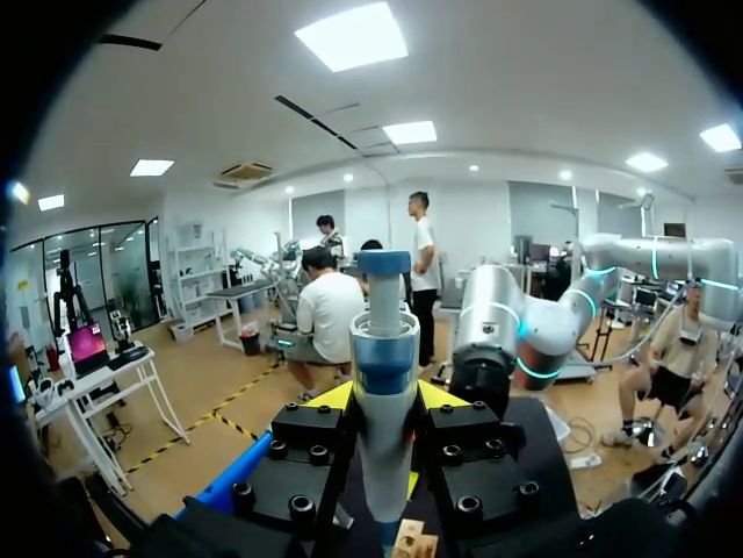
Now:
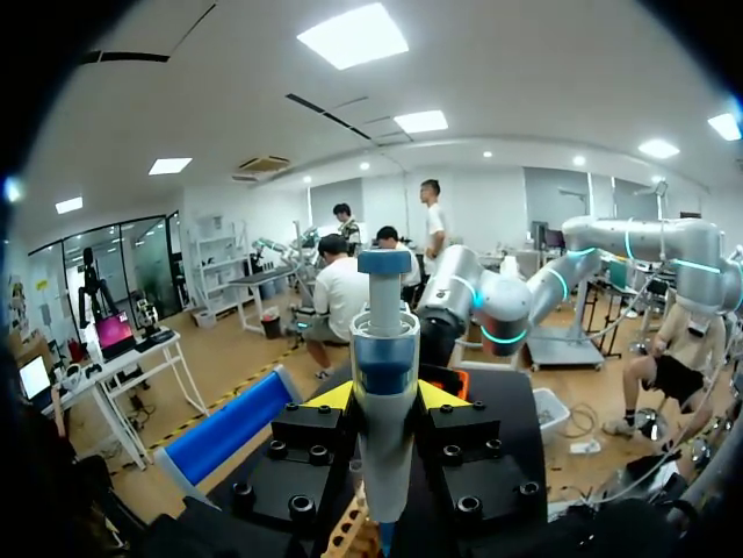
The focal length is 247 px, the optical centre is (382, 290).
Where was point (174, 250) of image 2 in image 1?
[153, 258]
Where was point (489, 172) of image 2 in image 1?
[474, 186]
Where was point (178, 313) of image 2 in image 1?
[154, 324]
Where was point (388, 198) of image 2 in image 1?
[370, 211]
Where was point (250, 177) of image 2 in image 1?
[232, 185]
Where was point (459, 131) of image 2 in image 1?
[447, 144]
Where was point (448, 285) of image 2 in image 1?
[491, 315]
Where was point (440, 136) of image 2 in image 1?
[428, 148]
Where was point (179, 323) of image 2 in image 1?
[155, 337]
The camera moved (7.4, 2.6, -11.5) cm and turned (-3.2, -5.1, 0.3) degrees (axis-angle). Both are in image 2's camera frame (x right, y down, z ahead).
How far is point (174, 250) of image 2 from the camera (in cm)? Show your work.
Same point in image 1: (153, 258)
Lens distortion: too large to triangulate
Depth by eye ≈ 406.0 cm
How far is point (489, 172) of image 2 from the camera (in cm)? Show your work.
Same point in image 1: (474, 186)
Lens distortion: too large to triangulate
Depth by eye ≈ 443.8 cm
